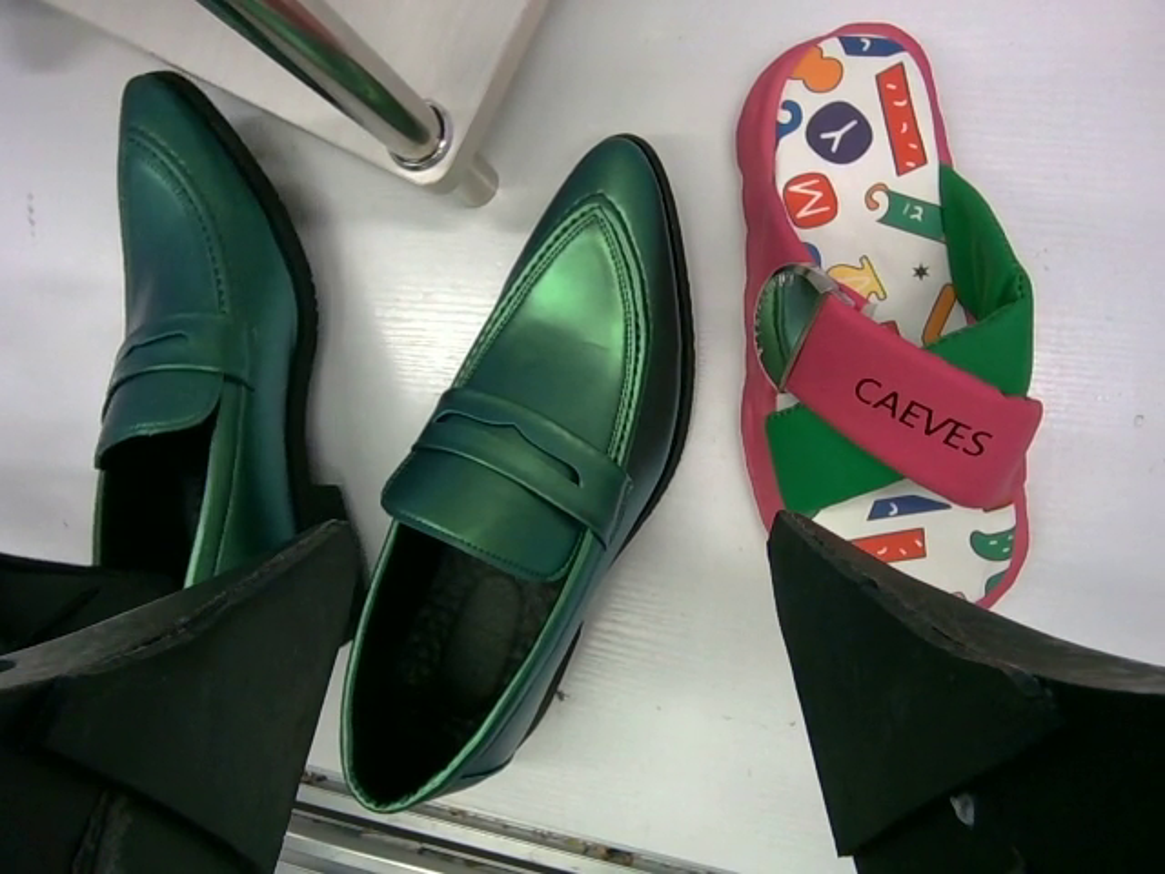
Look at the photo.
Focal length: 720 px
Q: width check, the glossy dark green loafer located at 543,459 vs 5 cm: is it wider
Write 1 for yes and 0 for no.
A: 1
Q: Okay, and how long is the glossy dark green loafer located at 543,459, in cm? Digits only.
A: 26.8
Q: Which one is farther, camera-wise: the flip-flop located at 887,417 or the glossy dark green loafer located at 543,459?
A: glossy dark green loafer
